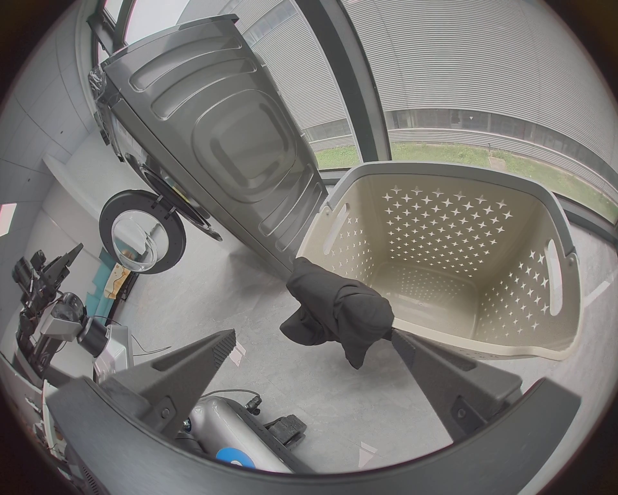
From where this photo was taken, how far away is point 297,287 in mm? Leave out the unit.
202
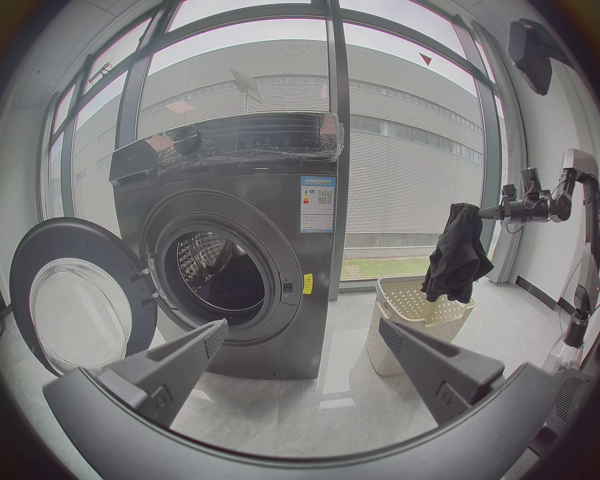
From where this photo was taken, how far away is point 286,173 in mm? Leave out the unit.
288
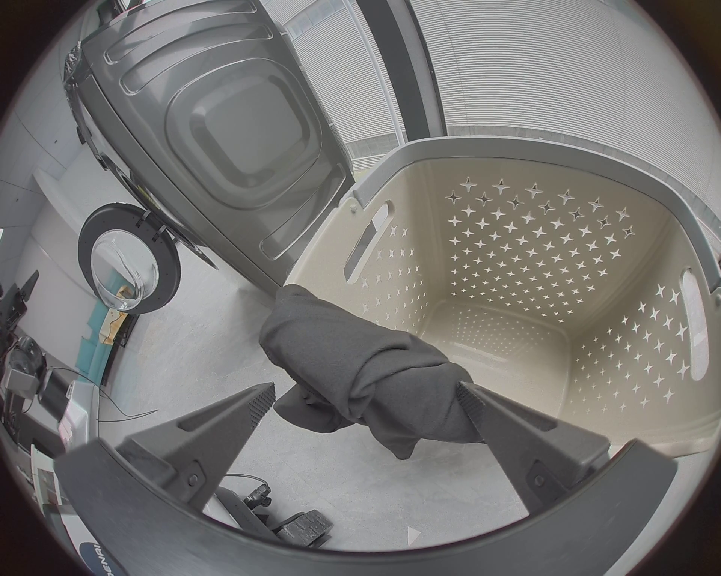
From where this photo was taken, how far away is point 391,181 in mm? Leave out the unit.
204
